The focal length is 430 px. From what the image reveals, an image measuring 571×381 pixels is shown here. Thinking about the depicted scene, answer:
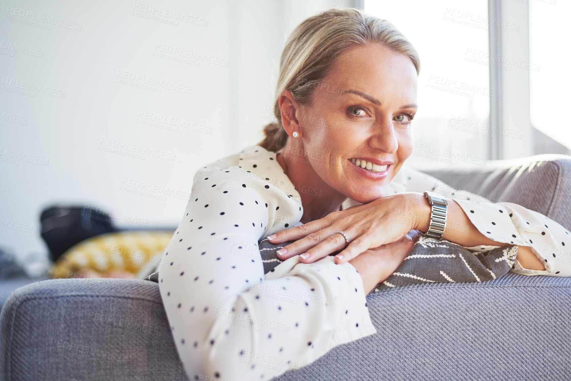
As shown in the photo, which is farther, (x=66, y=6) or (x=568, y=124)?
(x=66, y=6)

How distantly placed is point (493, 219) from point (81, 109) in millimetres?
3322

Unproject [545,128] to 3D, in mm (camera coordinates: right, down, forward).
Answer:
(1404, -334, 2311)

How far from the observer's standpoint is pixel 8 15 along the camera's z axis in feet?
10.2

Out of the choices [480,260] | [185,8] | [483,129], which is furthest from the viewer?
[185,8]

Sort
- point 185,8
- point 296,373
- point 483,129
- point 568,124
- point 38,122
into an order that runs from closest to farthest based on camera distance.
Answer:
point 296,373, point 568,124, point 483,129, point 38,122, point 185,8

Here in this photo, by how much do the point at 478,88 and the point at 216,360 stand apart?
247cm

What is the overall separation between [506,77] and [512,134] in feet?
1.08

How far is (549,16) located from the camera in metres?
2.24

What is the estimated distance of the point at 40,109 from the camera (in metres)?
3.30

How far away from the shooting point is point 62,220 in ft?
9.02

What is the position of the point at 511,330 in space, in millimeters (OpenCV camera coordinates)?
(485, 299, 918)

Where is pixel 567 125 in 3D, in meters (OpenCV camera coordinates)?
(1.44, -0.33, 2.18)

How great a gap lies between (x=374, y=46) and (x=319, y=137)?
0.30 metres

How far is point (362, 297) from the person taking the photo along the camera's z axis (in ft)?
2.63

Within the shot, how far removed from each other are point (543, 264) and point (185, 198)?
334 centimetres

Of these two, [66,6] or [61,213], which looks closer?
[61,213]

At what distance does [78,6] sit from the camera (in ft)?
11.3

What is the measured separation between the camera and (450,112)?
111 inches

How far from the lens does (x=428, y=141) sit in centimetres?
306

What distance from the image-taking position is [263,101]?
4.30 metres

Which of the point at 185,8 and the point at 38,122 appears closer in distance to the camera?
the point at 38,122

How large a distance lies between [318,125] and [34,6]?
311 cm
